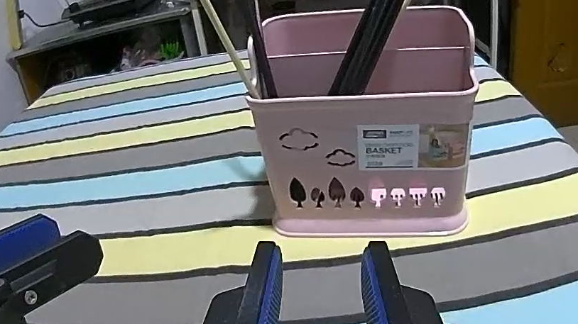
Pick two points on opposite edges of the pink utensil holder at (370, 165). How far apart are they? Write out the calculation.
Real size ≈ 13.8 cm
Opposite edges: (255, 126), (472, 119)
Size in pixels = √((472 − 255)² + (126 − 119)²) = 217 px
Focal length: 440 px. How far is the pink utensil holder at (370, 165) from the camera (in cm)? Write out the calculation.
Depth = focal length × real size ÷ size in pixels = 440 × 13.8 ÷ 217 = 28.0 cm
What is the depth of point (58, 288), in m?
0.13
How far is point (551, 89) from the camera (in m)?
1.62
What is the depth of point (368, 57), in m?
0.27
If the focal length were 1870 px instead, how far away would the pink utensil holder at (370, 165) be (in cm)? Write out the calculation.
Depth = focal length × real size ÷ size in pixels = 1870 × 13.8 ÷ 217 = 118.9 cm
